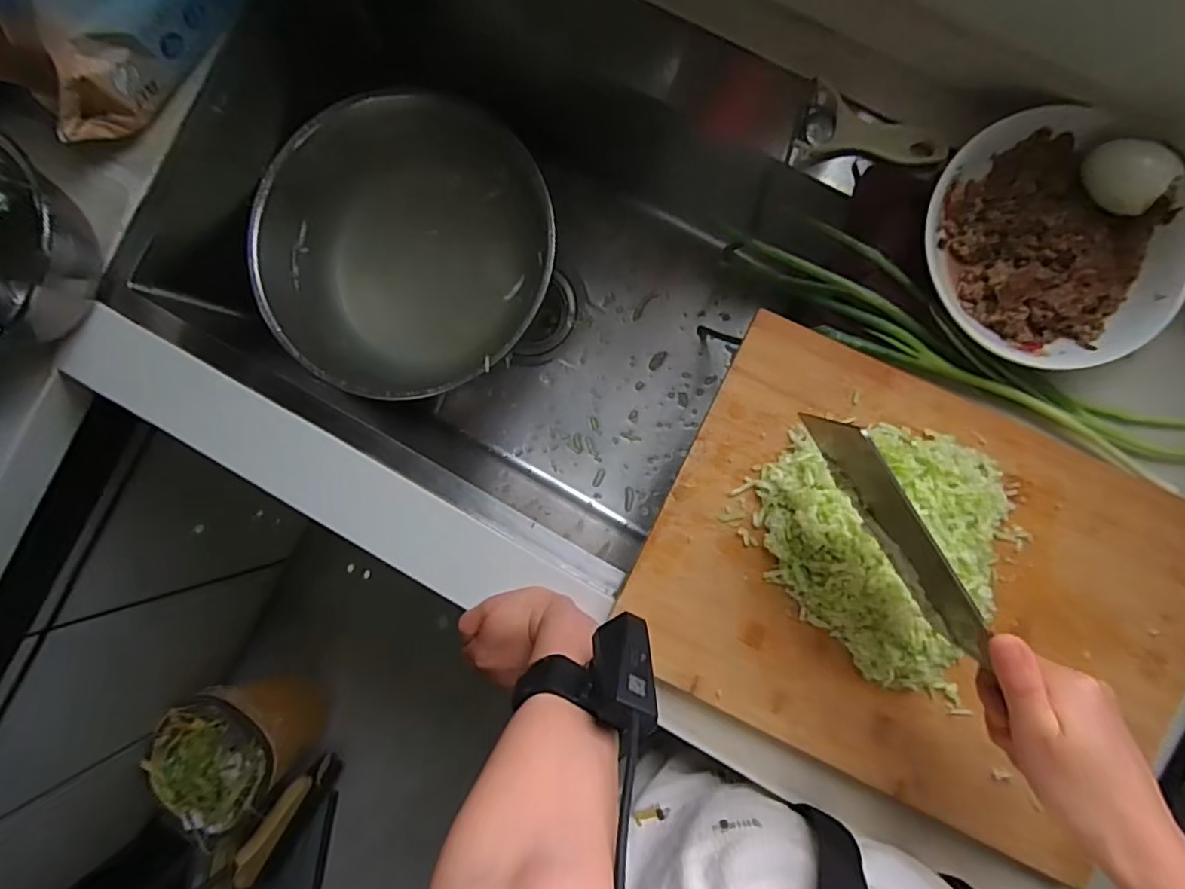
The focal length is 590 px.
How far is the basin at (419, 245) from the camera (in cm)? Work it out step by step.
Edge pixels: (246, 245), (555, 245)
Real span ~ 33.8 cm
Span in the image = 555 - 246 = 309 px
Distance = focal length * real span / span in the image = 590 * 33.8 / 309 = 64.5 cm
